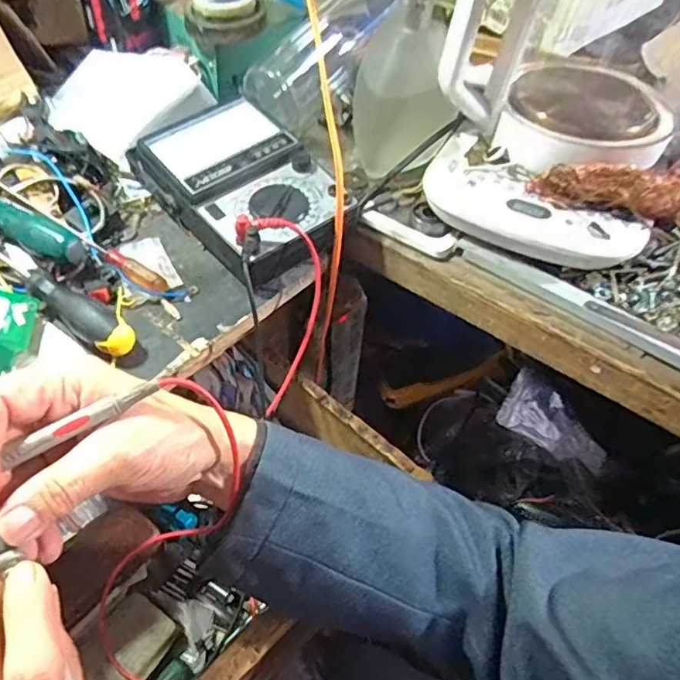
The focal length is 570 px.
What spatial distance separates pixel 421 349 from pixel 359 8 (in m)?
0.435

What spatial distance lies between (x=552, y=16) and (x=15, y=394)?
0.548 metres

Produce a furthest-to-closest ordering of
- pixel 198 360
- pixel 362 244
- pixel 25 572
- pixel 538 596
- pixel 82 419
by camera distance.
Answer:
pixel 362 244 → pixel 198 360 → pixel 538 596 → pixel 82 419 → pixel 25 572

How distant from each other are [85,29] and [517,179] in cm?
44.8

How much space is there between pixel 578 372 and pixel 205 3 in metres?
0.435

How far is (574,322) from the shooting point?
434mm

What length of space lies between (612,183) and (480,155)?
103 mm

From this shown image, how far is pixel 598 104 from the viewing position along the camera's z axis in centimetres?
49.9

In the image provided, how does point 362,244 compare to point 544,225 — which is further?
point 362,244

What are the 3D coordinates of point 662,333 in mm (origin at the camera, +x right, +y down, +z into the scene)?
(217, -1, 420)

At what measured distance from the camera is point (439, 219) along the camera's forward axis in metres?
0.477

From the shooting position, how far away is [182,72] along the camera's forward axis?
0.537 meters

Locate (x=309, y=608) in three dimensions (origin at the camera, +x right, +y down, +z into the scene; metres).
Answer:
(-0.019, 0.168, 0.336)

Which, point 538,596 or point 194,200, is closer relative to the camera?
point 538,596

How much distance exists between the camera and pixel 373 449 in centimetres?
46.2

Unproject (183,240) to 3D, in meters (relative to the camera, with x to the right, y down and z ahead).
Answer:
(-0.134, -0.083, 0.482)

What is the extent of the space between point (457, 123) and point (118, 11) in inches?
13.15

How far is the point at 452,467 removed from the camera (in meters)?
0.771

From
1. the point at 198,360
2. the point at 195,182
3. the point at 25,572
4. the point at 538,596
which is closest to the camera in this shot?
the point at 25,572

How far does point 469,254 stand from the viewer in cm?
46.7

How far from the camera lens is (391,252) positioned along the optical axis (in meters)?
0.488

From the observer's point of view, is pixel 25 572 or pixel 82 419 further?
pixel 82 419

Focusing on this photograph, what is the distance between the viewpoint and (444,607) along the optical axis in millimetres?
341
